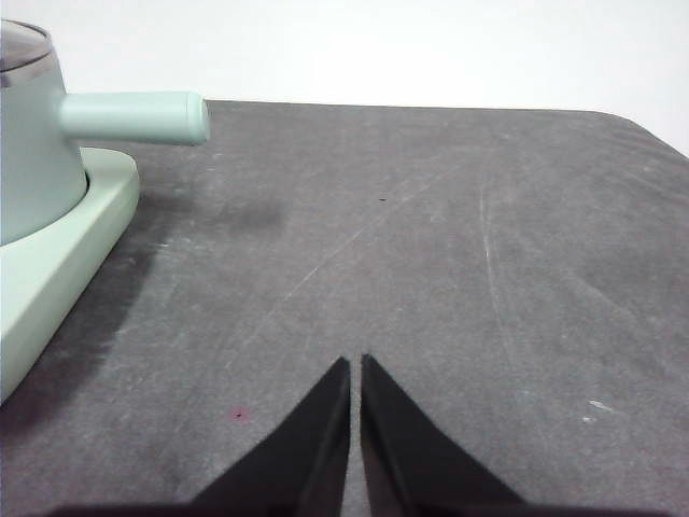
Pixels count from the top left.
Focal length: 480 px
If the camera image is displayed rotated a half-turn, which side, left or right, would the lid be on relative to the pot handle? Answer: right
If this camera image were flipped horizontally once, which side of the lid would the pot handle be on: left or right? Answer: left
